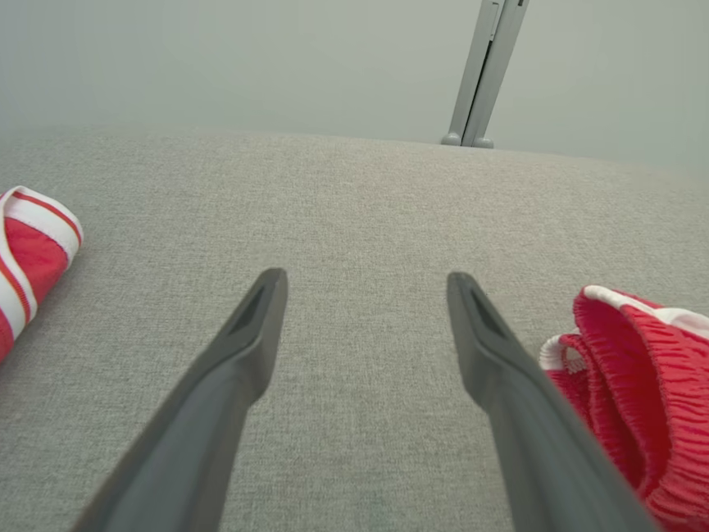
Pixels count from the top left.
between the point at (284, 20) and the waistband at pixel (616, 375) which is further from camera The point at (284, 20)
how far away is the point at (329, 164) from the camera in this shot Roughly 14.0 inches
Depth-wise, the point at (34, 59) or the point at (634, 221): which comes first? The point at (634, 221)
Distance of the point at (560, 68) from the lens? Roughly 27.4 inches
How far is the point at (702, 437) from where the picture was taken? Roughly 5.2 inches
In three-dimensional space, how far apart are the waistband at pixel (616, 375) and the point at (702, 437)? Roughly 1.5 inches
